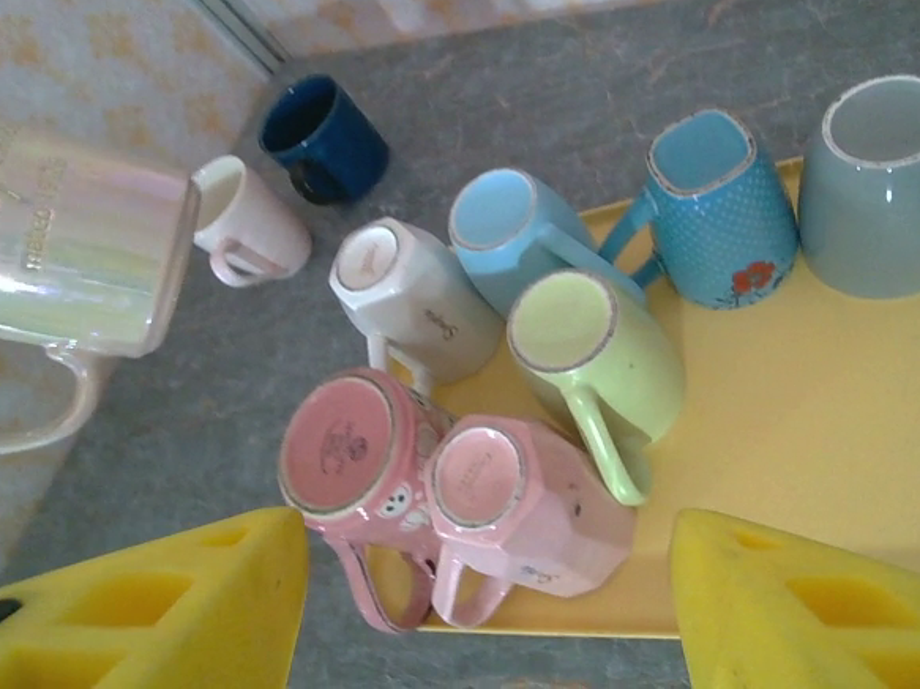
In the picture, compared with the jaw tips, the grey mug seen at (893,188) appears higher.
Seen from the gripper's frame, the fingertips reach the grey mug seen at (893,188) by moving 0.179 metres to the right, 0.001 metres up and 0.196 metres forward.
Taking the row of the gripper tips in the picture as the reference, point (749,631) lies below it.
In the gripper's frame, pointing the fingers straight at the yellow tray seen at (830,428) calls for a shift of 0.179 metres to the right and 0.125 metres down.
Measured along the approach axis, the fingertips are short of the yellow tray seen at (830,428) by 0.191 metres.
